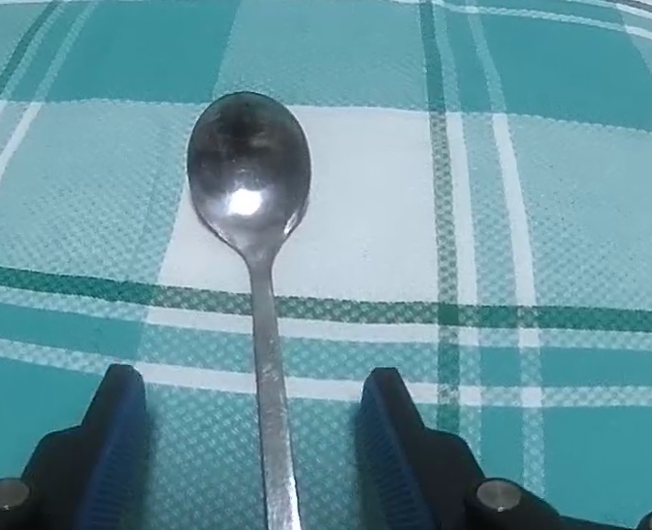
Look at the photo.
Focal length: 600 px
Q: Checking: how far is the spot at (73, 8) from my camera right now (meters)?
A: About 0.237 meters
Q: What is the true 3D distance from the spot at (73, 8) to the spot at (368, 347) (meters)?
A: About 0.205 meters
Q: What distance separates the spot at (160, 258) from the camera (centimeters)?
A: About 16.4 centimeters
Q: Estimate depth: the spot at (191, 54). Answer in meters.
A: About 0.216 meters
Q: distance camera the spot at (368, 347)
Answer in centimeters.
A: About 15.1 centimeters
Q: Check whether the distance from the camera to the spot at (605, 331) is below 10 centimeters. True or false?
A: False
